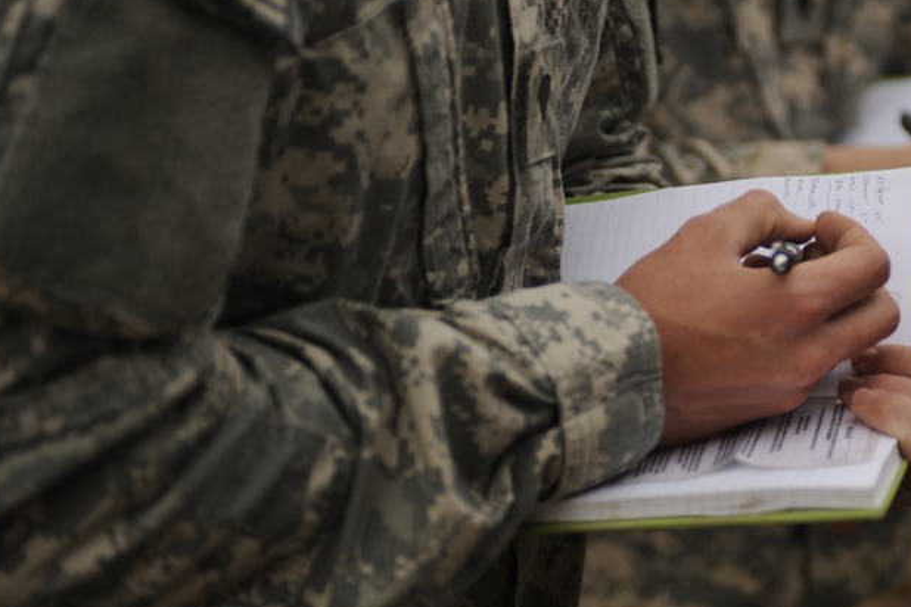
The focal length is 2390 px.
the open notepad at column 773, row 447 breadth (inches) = 6.8
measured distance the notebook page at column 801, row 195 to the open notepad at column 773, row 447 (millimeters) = 172
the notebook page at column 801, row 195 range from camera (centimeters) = 122.8
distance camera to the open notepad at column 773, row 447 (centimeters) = 110.3
